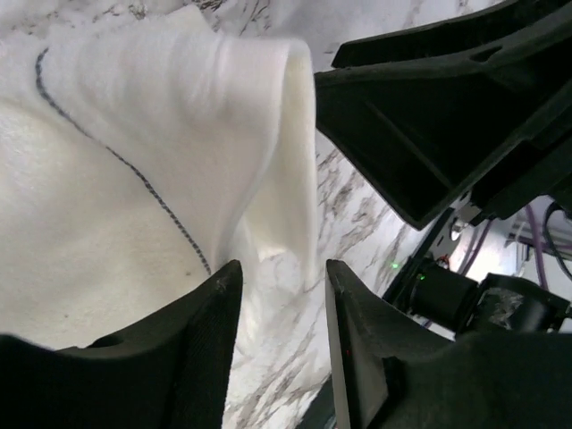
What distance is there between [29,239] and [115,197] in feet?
0.122

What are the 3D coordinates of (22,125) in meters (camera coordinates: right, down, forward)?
(-0.098, -0.033, 0.148)

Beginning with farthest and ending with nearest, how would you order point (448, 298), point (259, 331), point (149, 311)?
point (448, 298), point (259, 331), point (149, 311)

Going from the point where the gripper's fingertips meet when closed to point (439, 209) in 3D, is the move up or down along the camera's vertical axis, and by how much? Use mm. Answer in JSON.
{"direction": "up", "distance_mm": 22}

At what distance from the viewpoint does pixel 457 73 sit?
12.2cm

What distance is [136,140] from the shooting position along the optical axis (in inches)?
6.41

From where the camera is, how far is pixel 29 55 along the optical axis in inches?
5.64

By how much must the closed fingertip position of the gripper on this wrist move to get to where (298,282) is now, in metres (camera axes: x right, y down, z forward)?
(0.010, 0.032, 0.148)

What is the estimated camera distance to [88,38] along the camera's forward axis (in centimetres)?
15.3

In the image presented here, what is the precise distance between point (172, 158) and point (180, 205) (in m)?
0.030

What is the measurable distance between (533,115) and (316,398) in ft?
1.109

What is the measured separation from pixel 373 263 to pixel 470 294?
0.116 metres

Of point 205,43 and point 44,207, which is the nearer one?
point 205,43

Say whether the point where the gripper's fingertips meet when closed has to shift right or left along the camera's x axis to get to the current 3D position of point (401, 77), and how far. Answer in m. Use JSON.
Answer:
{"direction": "right", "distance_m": 0.042}

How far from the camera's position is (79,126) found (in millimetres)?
159

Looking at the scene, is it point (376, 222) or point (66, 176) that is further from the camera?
point (376, 222)

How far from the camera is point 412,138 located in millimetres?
146

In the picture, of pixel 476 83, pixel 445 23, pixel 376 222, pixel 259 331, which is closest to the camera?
pixel 476 83

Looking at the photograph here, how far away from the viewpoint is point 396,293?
420 mm

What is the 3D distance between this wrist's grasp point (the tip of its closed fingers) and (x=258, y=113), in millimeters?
58

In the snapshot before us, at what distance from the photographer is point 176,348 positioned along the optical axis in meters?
0.071

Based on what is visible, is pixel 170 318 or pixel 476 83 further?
pixel 476 83

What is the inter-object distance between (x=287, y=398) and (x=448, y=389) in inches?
13.15

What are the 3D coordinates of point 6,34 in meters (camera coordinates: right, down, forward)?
(-0.096, -0.062, 0.137)

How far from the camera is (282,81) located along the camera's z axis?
0.133 metres

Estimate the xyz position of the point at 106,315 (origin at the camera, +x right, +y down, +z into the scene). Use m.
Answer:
(-0.089, 0.050, 0.195)

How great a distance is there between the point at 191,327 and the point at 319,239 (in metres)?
0.220
